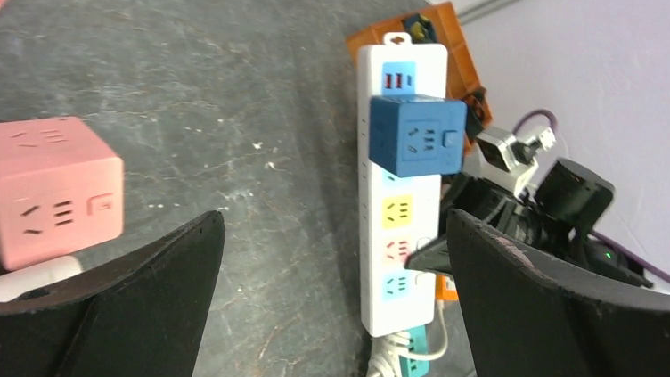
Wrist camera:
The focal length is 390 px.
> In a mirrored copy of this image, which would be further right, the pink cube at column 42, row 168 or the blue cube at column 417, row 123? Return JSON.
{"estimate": "the pink cube"}
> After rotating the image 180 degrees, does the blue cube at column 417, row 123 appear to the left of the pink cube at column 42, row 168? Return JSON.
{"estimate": "yes"}
